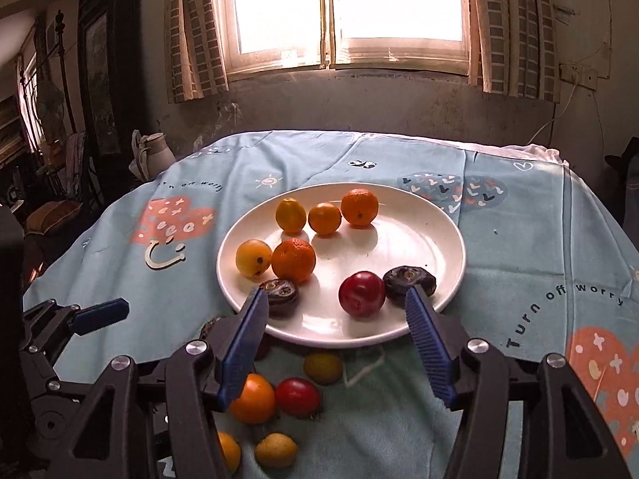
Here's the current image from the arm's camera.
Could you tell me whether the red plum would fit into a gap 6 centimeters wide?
yes

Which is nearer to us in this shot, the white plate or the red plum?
The red plum.

